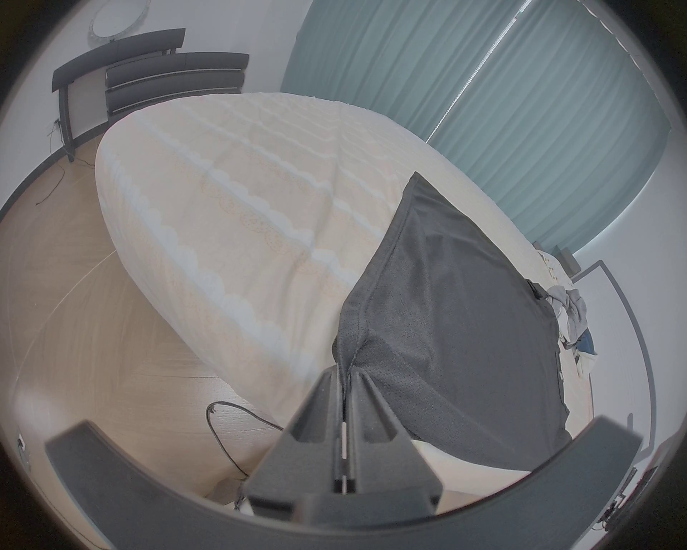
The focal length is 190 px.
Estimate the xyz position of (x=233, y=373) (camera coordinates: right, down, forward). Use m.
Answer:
(-0.078, 0.069, 0.111)

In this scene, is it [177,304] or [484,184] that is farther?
[484,184]

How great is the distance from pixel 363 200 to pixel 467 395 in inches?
9.65

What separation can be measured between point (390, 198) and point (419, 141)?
89.3 cm

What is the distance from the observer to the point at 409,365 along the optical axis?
0.120 m

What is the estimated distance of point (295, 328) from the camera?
0.387 ft

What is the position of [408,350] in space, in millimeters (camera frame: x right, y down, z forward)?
(50, 56, 131)

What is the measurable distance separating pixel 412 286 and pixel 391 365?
8.0cm

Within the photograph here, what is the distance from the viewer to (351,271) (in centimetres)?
15.9

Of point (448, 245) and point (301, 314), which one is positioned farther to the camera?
point (448, 245)

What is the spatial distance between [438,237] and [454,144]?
59.08 inches

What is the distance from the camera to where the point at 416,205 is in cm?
26.7

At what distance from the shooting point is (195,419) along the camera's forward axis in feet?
0.985

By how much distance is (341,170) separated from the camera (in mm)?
248

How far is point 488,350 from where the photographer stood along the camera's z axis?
0.584 feet

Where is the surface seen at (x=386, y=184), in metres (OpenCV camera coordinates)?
(0.072, -0.149, 0.281)

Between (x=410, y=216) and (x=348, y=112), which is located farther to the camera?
(x=348, y=112)

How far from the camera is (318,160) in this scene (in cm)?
23.9

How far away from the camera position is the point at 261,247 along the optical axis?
13.5 cm

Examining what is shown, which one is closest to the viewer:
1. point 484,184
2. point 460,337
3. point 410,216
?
point 460,337

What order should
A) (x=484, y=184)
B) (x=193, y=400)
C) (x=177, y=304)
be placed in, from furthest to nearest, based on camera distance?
(x=484, y=184)
(x=193, y=400)
(x=177, y=304)

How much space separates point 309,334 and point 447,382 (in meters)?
0.127

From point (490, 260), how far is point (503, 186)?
1.452 m
